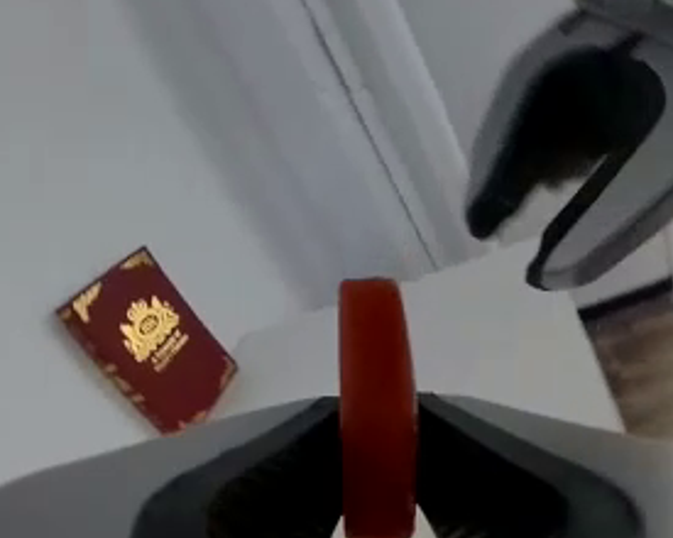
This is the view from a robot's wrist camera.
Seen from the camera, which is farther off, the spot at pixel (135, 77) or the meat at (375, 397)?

The spot at pixel (135, 77)

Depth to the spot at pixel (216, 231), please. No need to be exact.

805 millimeters

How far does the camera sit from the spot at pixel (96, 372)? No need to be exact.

509 millimeters

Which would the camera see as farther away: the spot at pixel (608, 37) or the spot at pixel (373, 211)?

The spot at pixel (373, 211)

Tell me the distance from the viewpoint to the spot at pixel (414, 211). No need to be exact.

908 millimeters

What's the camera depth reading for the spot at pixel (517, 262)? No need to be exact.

495 millimeters

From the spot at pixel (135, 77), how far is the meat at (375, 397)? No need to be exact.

862 millimeters

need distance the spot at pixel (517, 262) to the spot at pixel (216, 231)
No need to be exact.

614 millimeters

